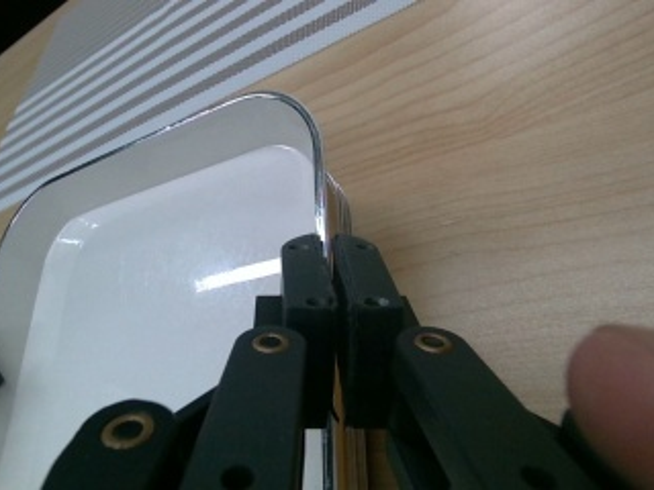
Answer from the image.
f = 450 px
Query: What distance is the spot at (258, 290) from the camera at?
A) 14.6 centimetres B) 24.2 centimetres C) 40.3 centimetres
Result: A) 14.6 centimetres
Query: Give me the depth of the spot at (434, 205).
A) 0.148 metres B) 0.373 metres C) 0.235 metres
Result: A) 0.148 metres
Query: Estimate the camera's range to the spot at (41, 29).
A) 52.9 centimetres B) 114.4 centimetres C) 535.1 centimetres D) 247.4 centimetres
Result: A) 52.9 centimetres
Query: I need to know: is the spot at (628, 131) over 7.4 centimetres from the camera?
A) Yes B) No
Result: A) Yes
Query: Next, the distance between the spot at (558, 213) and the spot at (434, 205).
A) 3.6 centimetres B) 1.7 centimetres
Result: A) 3.6 centimetres
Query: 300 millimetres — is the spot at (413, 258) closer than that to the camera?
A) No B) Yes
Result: B) Yes
